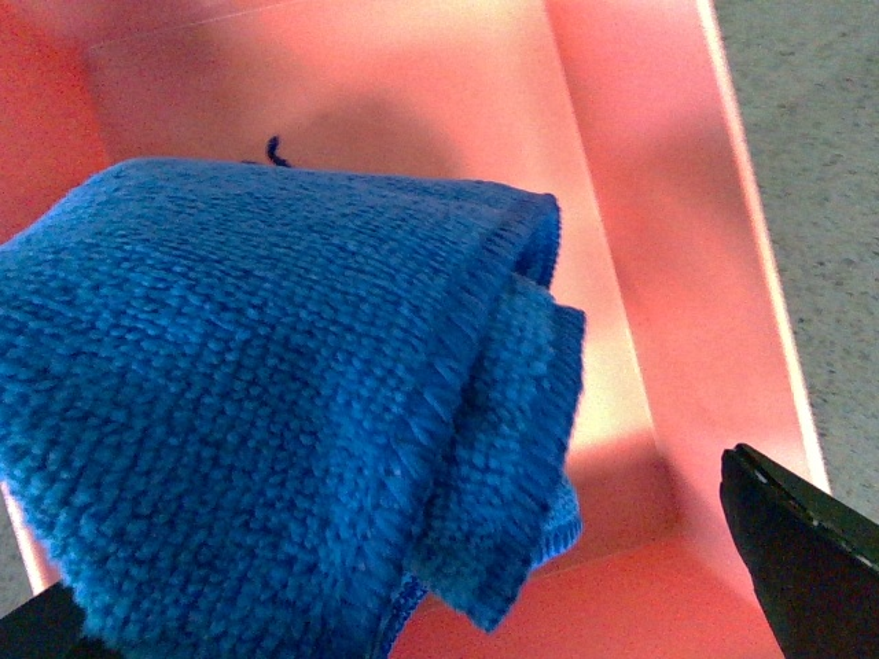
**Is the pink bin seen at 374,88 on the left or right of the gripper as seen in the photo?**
left

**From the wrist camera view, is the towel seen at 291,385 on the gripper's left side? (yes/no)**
Yes

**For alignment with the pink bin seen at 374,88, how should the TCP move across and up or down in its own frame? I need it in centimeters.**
left: 3.9 and up: 4.3

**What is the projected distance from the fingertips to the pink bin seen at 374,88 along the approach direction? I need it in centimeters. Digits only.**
20.2

